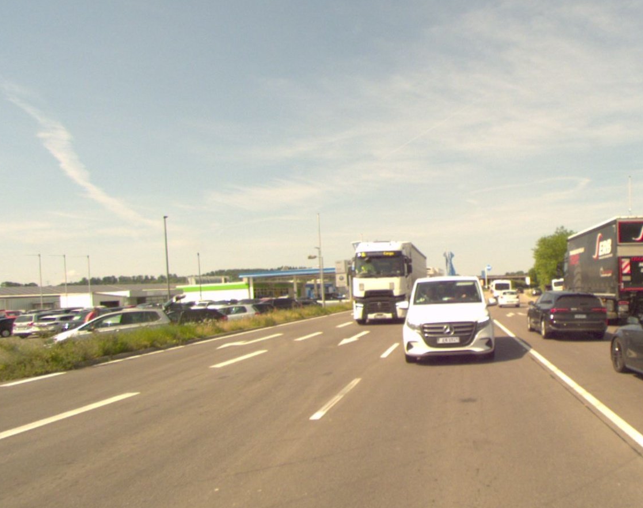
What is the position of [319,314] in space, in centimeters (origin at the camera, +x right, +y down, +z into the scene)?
(26, 393, 3504)

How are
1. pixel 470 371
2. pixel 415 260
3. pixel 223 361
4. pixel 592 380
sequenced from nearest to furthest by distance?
pixel 592 380, pixel 470 371, pixel 223 361, pixel 415 260

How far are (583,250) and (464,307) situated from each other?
38.9 feet

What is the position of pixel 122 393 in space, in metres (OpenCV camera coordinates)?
(-3.43, 2.59, 10.70)

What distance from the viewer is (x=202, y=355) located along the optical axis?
16.2m

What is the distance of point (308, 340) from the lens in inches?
747

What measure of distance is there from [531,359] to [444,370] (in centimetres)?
220

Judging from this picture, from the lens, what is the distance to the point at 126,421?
8.17m

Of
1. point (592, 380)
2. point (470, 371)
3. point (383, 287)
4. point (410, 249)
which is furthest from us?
point (410, 249)

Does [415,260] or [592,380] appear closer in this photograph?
[592,380]

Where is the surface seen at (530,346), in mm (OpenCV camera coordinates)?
(5677, 2482, 13201)

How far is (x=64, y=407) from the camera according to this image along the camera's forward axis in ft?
32.0

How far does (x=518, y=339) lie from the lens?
1520 cm

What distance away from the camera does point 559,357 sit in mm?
11030

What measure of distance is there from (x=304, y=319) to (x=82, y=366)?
702 inches

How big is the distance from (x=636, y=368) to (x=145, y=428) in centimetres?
709

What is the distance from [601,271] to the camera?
17741 mm

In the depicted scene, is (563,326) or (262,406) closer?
(262,406)

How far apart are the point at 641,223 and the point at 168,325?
52.9 feet

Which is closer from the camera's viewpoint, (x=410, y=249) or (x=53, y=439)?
(x=53, y=439)

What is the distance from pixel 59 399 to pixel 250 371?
343cm

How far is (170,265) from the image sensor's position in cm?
4217

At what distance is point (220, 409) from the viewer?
8.41 m
